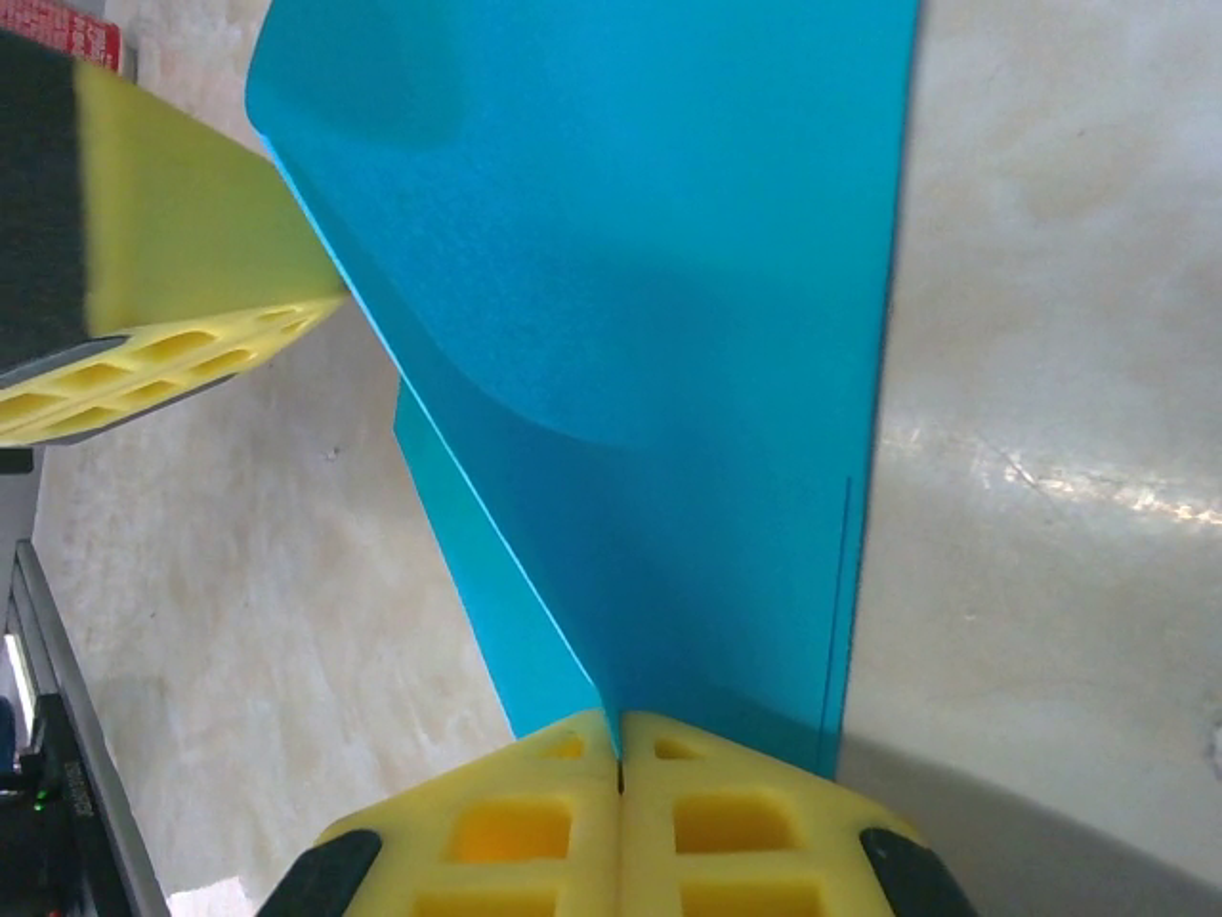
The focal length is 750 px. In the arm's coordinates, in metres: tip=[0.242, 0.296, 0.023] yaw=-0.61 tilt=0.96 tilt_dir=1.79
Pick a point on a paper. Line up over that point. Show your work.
Paper: at (650, 287)
Spot straight below the gripper: (689, 733)
Offset right in the image ~ 0.007 m (as if seen from straight overhead; perspective puts the point's pixel left of the landing spot)
Offset up in the image ~ 0.058 m
Image right, in the arm's axes = (cos(yaw), sin(yaw)) = (cos(-0.61), sin(-0.61)) = (0.820, -0.573)
Image up, in the arm's axes = (-sin(yaw), cos(yaw)) = (0.573, 0.820)
Move = offset right * image right + offset up * image up = 0.007 * (0.820, -0.573) + 0.058 * (0.573, 0.820) = (0.039, 0.044) m
Goal = tip + move = (0.242, 0.296) + (0.039, 0.044) = (0.281, 0.340) m
Length of the move = sqrt(0.039**2 + 0.044**2) = 0.059 m
Already lined up (within 0.02 m)? 0.059 >= 0.02, so no
